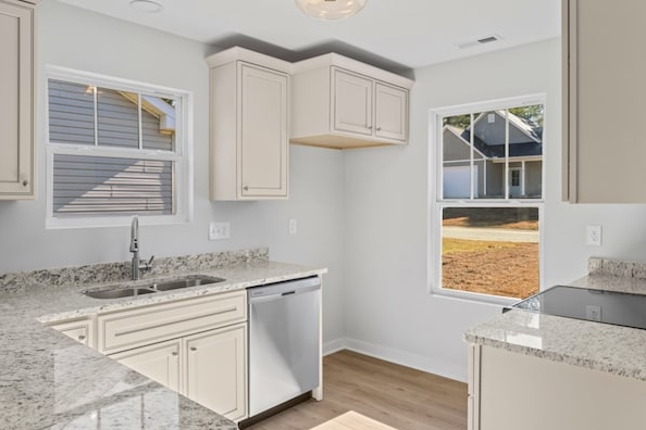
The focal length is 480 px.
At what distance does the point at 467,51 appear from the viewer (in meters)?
3.36

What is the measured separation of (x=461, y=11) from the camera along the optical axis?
2647 millimetres

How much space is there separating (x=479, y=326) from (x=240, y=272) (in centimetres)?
179

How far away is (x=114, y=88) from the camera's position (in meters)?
2.91

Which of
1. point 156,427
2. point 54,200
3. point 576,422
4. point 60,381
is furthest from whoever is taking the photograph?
point 54,200

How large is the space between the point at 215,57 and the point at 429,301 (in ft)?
7.88

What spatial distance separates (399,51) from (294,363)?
2253 millimetres

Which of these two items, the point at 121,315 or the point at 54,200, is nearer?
the point at 121,315

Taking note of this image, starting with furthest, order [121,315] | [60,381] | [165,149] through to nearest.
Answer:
[165,149]
[121,315]
[60,381]

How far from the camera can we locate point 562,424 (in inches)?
56.5

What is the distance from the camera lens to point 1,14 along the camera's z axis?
2.11 m

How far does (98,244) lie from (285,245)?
1438mm

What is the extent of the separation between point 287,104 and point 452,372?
7.69ft

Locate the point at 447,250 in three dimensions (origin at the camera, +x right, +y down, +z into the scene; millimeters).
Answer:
(993, 281, 3774)

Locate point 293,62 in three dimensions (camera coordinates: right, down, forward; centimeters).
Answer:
(-23, -117, 363)

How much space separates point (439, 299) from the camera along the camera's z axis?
3706 millimetres

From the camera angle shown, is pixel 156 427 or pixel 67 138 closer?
pixel 156 427

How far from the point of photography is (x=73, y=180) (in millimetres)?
2760

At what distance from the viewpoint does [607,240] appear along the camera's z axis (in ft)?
9.50

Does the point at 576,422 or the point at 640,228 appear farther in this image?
the point at 640,228

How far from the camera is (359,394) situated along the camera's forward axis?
332cm

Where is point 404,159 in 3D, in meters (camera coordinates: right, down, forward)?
(0.66, -0.46, 3.88)

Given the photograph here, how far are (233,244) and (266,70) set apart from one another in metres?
1.24
